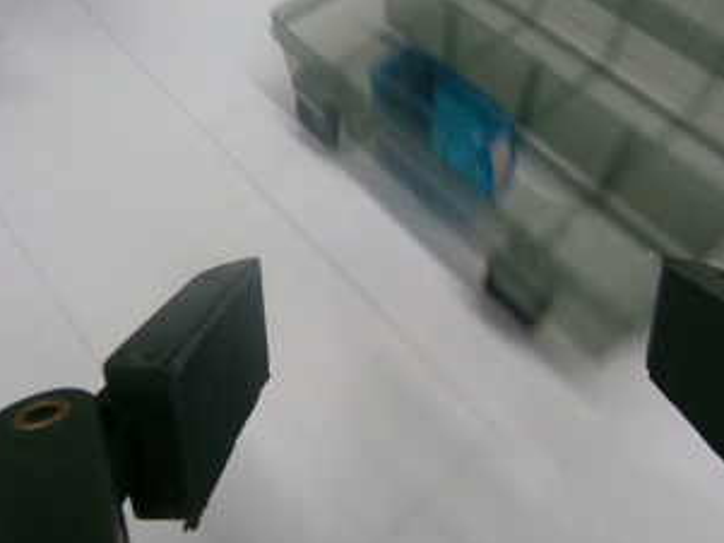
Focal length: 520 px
Question: Judging from the image, how far is point 164,13 from the box located at 624,159, in inches? No need to be exact.
Answer: About 10 inches apart.

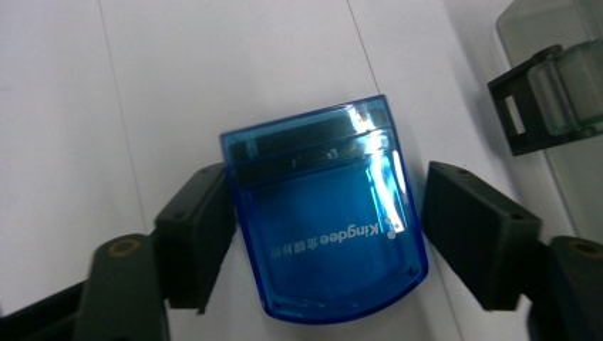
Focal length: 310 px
Question: Judging from the image, how far is point 56,228 from the blue translucent box located at 324,213, in inches? No need to be exact.
Answer: About 4 inches apart.

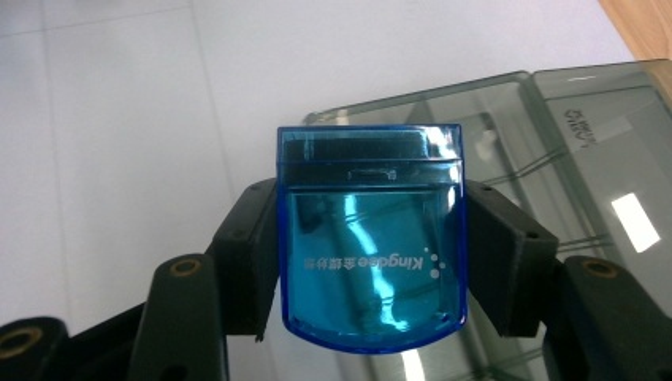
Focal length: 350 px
Question: Judging from the image, how far is the small blue translucent case located at 368,245 from point 114,281, in inches? No need to be exact.
Answer: About 6 inches apart.

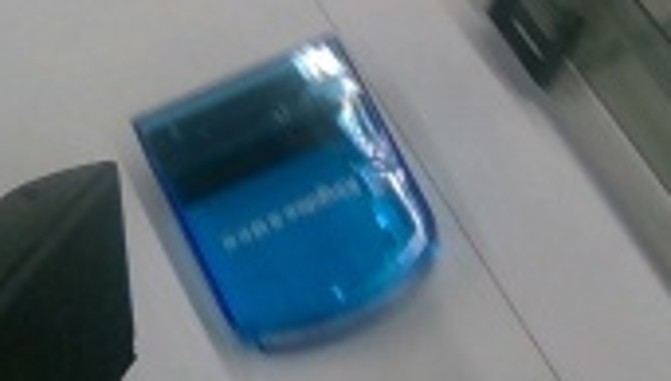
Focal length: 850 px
Question: Judging from the image, how far is point 586,217 from the blue case located at 288,190, in inches? No need to be exact.
Answer: About 3 inches apart.

